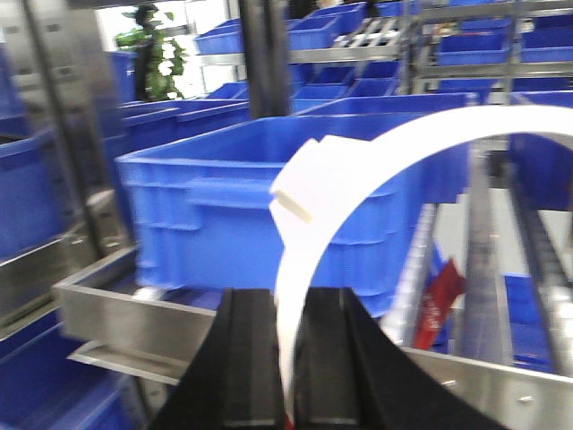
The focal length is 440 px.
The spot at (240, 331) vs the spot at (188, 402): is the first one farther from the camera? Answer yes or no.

yes

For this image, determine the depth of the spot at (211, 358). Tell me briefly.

Estimated at 88 mm.

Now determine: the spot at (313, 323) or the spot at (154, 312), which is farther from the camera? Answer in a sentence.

The spot at (154, 312) is the more distant one.

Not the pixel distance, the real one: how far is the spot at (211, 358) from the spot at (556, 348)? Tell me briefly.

Around 459 mm.

